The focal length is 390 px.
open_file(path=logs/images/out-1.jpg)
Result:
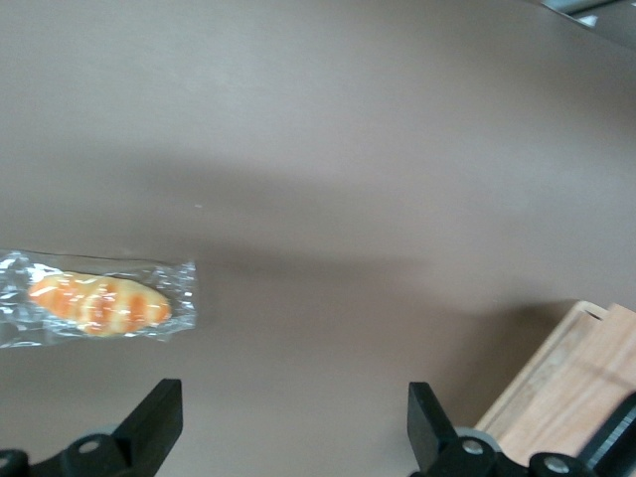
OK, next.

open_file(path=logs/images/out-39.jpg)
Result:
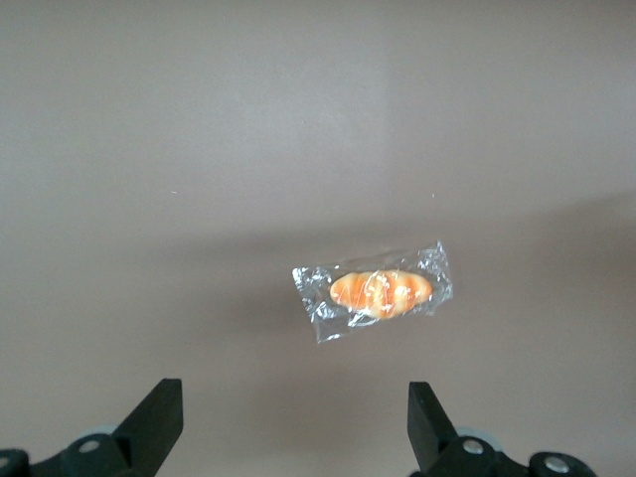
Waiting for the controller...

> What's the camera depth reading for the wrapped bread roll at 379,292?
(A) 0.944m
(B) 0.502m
B
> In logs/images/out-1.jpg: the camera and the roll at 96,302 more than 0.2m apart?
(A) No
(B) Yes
B
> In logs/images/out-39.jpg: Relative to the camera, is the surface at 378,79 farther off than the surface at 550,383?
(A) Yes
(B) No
B
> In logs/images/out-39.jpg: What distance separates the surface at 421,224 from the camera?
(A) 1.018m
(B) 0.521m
B
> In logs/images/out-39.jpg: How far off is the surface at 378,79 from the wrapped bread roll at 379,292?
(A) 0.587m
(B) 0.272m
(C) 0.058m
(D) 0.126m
B
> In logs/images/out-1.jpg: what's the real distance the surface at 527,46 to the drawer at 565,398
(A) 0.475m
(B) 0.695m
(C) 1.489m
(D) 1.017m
A
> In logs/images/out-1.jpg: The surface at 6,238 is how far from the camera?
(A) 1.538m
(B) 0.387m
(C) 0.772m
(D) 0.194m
B
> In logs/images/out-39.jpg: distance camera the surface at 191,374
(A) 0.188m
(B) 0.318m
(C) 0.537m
C
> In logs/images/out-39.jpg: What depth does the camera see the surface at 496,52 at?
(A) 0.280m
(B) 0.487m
B
